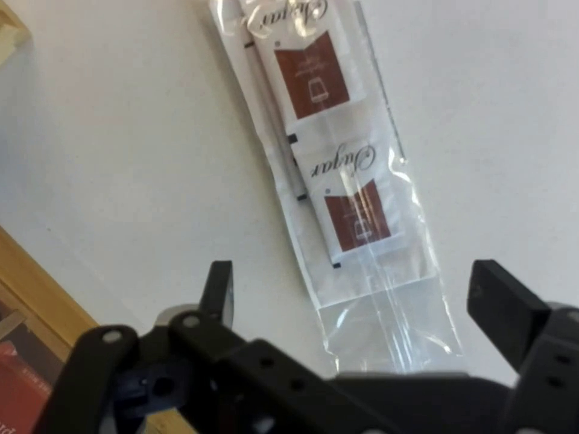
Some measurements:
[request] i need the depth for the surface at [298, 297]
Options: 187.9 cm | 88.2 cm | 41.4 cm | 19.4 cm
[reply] 19.4 cm
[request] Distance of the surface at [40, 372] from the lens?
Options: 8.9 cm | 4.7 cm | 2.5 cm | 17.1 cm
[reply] 17.1 cm
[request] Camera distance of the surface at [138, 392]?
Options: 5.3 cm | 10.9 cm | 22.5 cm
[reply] 10.9 cm
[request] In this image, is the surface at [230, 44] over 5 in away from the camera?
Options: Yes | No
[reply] Yes
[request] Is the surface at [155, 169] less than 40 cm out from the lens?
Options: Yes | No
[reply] Yes
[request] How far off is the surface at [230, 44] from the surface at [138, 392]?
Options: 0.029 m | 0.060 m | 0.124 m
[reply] 0.124 m
